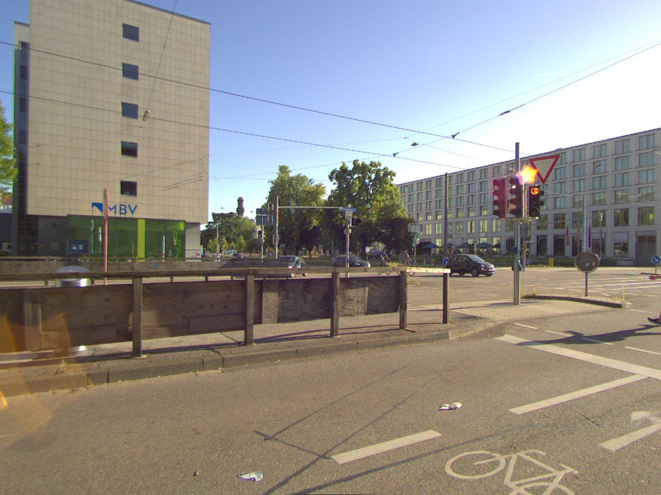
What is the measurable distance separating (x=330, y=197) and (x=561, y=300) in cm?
5840

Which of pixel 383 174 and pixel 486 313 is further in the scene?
pixel 383 174

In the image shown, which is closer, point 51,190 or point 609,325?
point 609,325

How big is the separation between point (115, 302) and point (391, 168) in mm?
65537

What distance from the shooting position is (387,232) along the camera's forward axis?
60.9 metres

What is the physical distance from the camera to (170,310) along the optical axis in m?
5.27

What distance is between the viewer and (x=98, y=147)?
3471cm

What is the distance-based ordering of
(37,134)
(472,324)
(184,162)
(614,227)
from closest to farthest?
(472,324), (37,134), (184,162), (614,227)

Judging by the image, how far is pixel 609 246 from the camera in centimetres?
7576

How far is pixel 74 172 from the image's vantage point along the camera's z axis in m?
33.8

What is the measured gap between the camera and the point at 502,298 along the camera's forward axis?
11948 millimetres

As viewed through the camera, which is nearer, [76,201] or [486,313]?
[486,313]

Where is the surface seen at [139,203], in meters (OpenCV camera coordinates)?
(-17.02, -3.74, 36.29)

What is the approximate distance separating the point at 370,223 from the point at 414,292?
1887 inches

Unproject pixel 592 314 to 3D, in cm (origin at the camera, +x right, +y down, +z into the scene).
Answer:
(614, 151, 949)

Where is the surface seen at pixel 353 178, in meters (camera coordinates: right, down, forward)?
(3.69, -10.32, 63.84)

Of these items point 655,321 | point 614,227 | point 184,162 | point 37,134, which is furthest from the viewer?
point 614,227

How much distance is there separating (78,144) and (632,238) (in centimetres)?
8479

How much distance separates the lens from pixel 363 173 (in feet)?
217

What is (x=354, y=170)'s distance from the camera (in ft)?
225

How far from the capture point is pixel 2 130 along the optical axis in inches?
1122

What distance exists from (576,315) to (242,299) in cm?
778

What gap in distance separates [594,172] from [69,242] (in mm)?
86091
